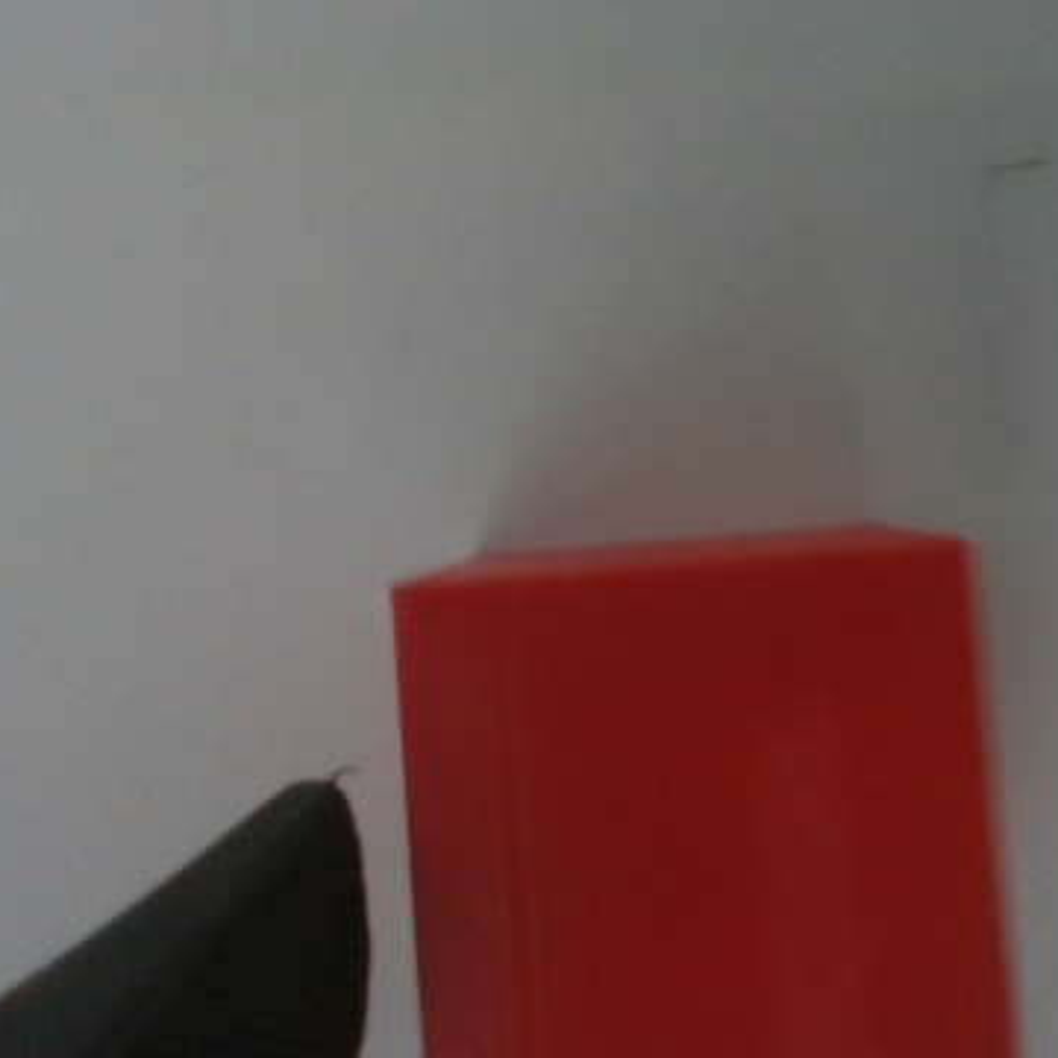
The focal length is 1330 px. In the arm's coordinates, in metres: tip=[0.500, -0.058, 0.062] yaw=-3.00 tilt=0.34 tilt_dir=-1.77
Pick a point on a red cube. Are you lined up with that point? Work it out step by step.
Red cube: at (697, 792)
Where the gripper would land: (744, 832)
Gap right in the image ≈ -0.005 m
Gap up in the image ≈ 0.004 m
Image right, in the arm's axes = (cos(yaw), sin(yaw)) = (cos(-3.00), sin(-3.00)) = (-0.990, -0.141)
Image up, in the arm's axes = (-sin(yaw), cos(yaw)) = (0.141, -0.990)
Move = gap right × image right + gap up × image up = -0.005 × (-0.990, -0.141) + 0.004 × (0.141, -0.990) = (0.006, -0.003) m
Goal = tip + move = (0.500, -0.058) + (0.006, -0.003) = (0.506, -0.061) m
Distance to move = √(0.006² + (-0.003)²) = 0.007 m
Lined up (within 0.02 m)? 0.007 < 0.02, so yes
